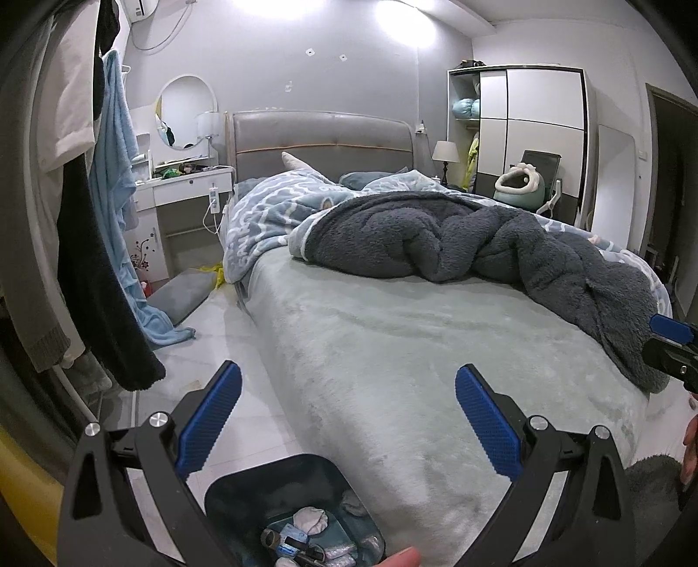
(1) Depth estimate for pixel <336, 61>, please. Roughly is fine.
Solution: 1.56m
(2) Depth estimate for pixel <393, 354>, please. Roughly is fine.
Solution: 0.35m
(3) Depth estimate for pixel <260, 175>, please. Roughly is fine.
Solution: 1.51m
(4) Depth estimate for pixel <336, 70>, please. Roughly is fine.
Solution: 1.60m
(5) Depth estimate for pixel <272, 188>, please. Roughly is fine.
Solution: 1.05m
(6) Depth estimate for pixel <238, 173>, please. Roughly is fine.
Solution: 1.45m
